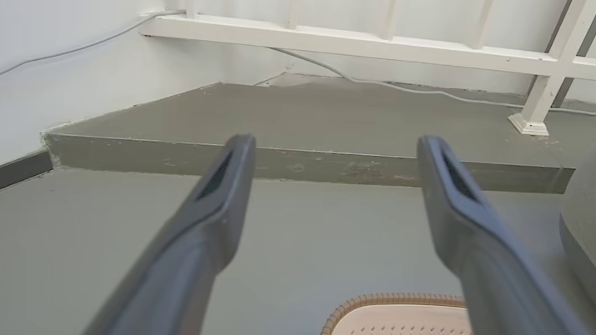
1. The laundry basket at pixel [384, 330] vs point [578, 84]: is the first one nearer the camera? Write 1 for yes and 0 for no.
1
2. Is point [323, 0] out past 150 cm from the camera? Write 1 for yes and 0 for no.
0
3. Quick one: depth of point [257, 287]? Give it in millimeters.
616 mm
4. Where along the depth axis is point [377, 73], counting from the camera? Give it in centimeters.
99.5 cm
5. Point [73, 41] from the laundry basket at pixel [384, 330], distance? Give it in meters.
0.628 m
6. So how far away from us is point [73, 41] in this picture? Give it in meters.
0.654 m
